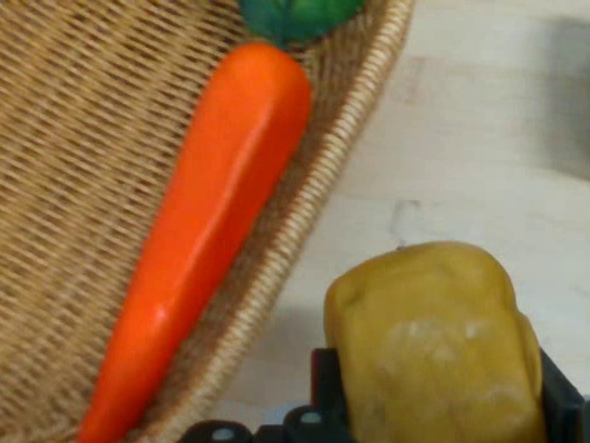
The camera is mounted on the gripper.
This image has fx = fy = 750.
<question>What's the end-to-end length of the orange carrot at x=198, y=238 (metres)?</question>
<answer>0.165</answer>
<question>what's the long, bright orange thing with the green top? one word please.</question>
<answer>carrot</answer>
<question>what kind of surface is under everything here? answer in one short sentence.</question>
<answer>it's a pale, light-coloured surface that looks like wood.</answer>
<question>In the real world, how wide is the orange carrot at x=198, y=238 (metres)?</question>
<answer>0.034</answer>
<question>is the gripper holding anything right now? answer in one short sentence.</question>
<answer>yes, it's holding a lumpy, yellowish-brown object that looks like a toy potato.</answer>
